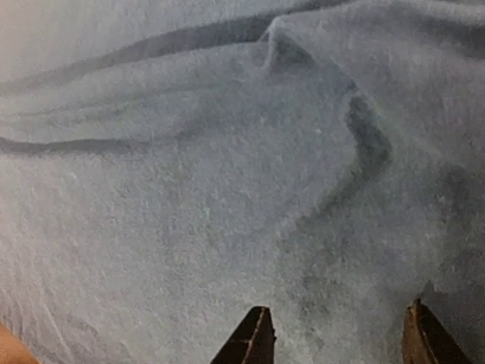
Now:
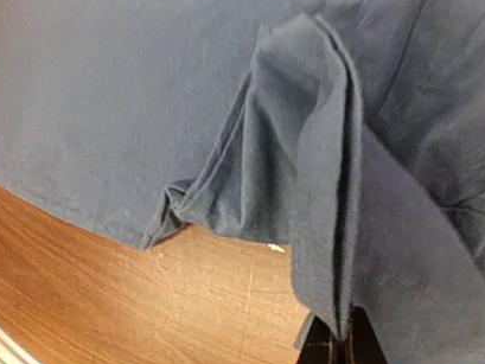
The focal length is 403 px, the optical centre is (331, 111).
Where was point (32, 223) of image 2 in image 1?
out of view
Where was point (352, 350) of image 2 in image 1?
on the gripper
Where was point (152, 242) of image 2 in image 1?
out of view
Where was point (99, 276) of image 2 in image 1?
out of view
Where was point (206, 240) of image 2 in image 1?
out of view
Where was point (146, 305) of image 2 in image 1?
out of view
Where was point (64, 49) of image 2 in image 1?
out of view
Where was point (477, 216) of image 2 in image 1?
out of view
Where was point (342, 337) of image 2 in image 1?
on the gripper
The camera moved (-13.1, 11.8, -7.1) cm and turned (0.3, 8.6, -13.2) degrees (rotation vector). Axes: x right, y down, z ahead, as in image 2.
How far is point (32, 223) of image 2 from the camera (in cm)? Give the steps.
Match in image 1: out of view, so can't triangulate
Estimated depth ≈ 25.3 cm
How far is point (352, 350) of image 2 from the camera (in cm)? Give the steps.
Match in image 1: it moves with the camera, so can't triangulate
Estimated depth ≈ 7.2 cm
